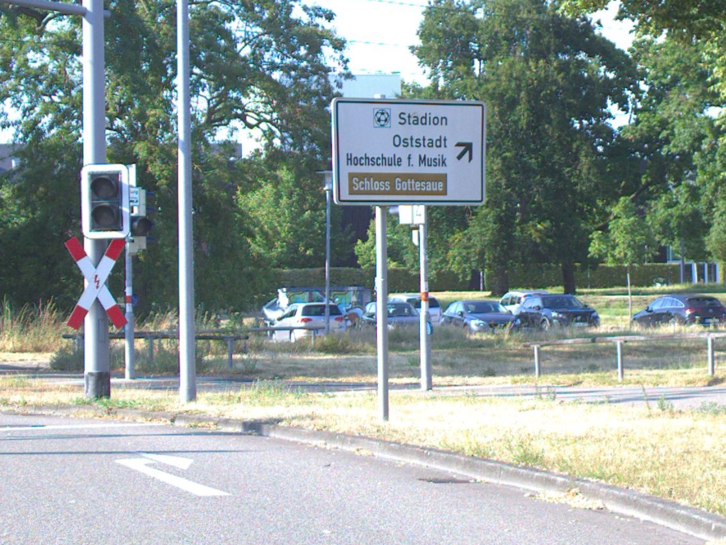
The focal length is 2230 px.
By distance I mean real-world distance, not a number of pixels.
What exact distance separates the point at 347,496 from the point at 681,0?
6.43 meters

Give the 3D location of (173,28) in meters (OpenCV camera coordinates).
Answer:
(-4.79, -6.11, 56.34)

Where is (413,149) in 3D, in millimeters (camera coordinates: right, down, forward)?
(532, -1287, 23431)

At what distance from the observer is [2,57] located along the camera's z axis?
188 ft

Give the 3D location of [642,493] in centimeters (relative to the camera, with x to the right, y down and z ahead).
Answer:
(193, 152, 1539)

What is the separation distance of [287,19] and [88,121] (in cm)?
589

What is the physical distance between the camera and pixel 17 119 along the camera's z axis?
59333 millimetres

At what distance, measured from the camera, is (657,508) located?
47.9 feet

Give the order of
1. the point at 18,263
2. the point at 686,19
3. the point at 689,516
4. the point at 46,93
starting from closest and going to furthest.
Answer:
the point at 689,516
the point at 686,19
the point at 46,93
the point at 18,263

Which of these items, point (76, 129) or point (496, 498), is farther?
point (76, 129)

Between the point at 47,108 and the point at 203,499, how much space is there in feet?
138

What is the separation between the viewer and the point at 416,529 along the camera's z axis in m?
14.0

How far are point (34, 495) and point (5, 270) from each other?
149 feet

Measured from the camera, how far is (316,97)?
202 ft

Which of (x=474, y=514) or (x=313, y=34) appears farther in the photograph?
(x=313, y=34)

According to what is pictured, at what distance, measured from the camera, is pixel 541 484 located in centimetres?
1702

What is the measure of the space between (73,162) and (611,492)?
43.4m

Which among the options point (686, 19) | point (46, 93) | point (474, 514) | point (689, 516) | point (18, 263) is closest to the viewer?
point (689, 516)

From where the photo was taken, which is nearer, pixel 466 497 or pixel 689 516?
pixel 689 516

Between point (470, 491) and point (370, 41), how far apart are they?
41136 mm

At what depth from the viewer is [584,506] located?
51.2ft

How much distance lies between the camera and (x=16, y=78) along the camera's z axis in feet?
194

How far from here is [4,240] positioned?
5938 cm
